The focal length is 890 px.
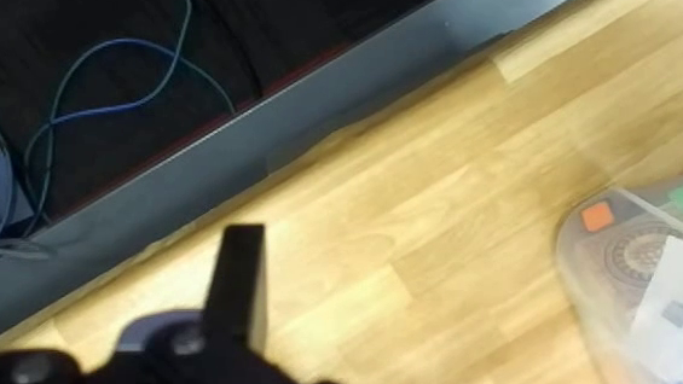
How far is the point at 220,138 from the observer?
3.631ft

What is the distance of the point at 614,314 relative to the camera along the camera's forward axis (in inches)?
16.43

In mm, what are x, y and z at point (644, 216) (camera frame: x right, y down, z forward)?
(149, 12, 437)

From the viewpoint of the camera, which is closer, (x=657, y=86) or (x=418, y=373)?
(x=657, y=86)

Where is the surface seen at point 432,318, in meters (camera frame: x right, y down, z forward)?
(0.050, 0.070, 0.496)

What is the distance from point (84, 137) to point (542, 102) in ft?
2.736

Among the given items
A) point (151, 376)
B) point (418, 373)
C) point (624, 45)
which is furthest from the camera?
point (418, 373)

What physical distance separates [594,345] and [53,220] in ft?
2.925

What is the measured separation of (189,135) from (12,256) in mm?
270

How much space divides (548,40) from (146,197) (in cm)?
75.4

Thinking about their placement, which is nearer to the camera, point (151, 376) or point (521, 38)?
point (151, 376)

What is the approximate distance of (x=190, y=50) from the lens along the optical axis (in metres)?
1.151

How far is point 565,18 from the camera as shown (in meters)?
0.462

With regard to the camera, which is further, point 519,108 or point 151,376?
point 519,108

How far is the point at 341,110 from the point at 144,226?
291 mm

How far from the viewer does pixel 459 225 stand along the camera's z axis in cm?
48.1

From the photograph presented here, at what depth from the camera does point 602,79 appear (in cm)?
46.5

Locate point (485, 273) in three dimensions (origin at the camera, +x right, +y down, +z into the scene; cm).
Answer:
(7.9, 4.5, 49.1)

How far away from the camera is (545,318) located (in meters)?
0.502

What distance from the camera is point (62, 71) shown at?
114.4cm

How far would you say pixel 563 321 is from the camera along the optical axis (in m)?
0.503

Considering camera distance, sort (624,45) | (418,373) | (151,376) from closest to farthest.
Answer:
(151,376) → (624,45) → (418,373)

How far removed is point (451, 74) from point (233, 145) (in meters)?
0.663
